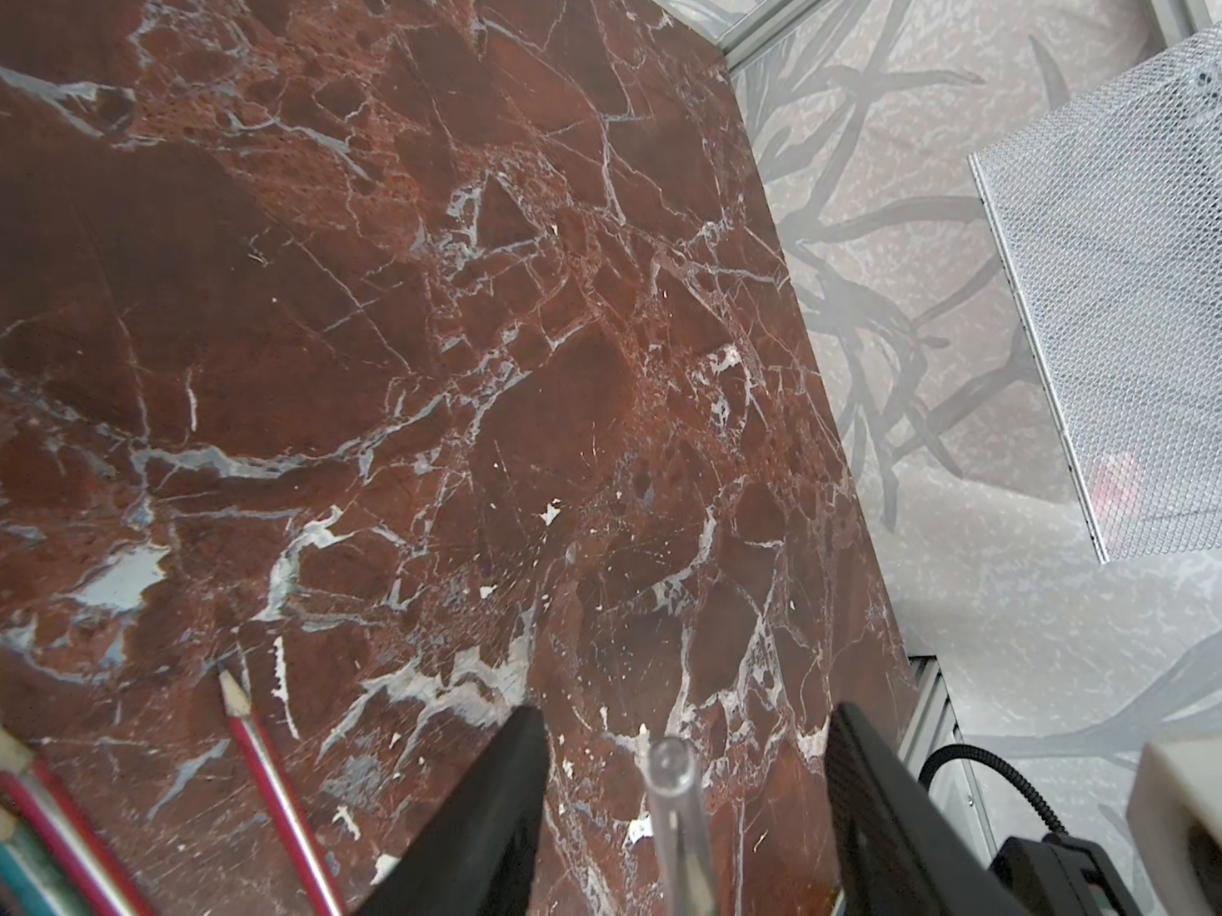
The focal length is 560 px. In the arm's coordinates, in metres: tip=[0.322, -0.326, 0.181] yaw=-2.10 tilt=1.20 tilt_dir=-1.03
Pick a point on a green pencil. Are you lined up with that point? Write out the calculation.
Green pencil: at (32, 858)
Spot straight below the gripper: (301, 731)
Gap right in the picture: about -0.054 m
Gap up in the picture: about -0.027 m
Picture right, in the arm's axes = (cos(yaw), sin(yaw)) = (cos(-2.10), sin(-2.10)) = (-0.505, -0.863)
Picture up, in the arm's axes = (-sin(yaw), cos(yaw)) = (0.863, -0.505)
Move = gap right * picture right + gap up * picture up = -0.054 * (-0.505, -0.863) + (-0.027) * (0.863, -0.505) = (0.004, 0.060) m
Goal = tip + move = (0.322, -0.326) + (0.004, 0.060) = (0.326, -0.266) m
Length of the move = sqrt(0.004^2 + 0.060^2) = 0.060 m
Lined up (within 0.02 m)? 0.060 >= 0.02, so no
